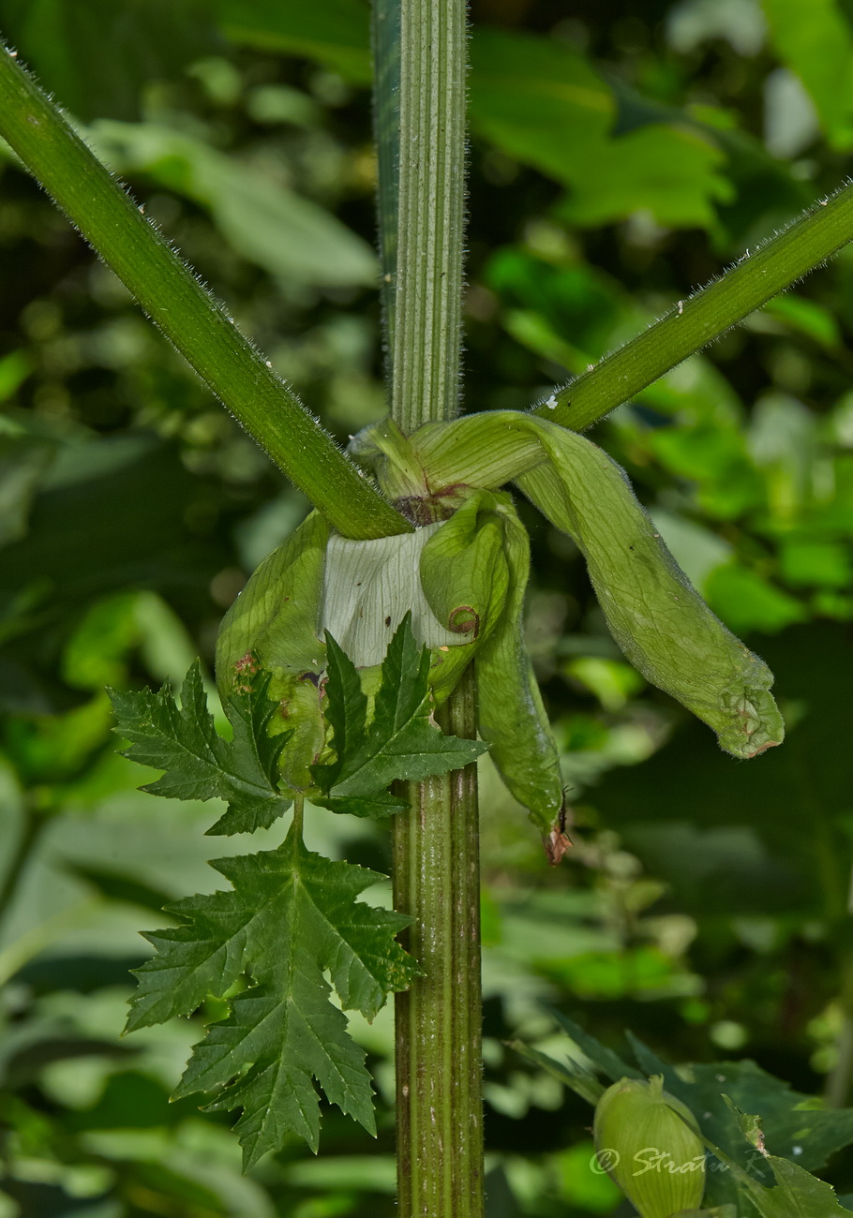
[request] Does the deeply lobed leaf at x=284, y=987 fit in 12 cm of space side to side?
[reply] yes
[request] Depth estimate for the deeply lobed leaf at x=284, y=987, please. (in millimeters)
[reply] Maybe 378 mm.
